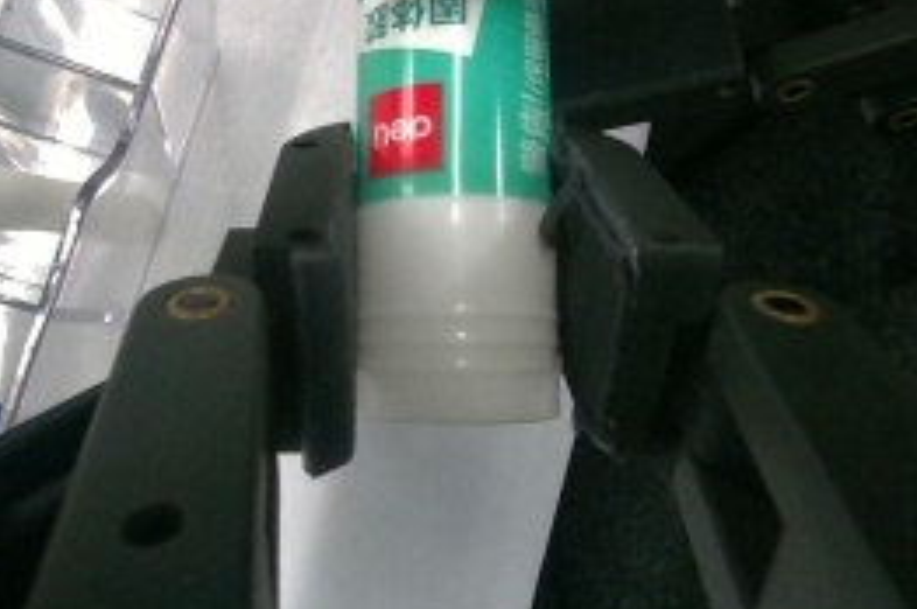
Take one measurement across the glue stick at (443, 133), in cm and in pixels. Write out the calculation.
True size ≈ 2.2 cm
Endpoints: (358, 133), (547, 133)
Size in the image = 547 − 358 = 189 px
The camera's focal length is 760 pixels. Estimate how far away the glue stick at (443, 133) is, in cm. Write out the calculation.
Depth = focal length × true size ÷ size in the image = 760 × 2.2 ÷ 189 = 8.8 cm
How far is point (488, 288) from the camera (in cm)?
8.2
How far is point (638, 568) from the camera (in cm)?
24.4
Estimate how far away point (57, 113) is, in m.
0.21
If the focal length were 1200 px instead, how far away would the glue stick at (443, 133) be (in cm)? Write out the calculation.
Depth = focal length × true size ÷ size in the image = 1200 × 2.2 ÷ 189 = 14.0 cm
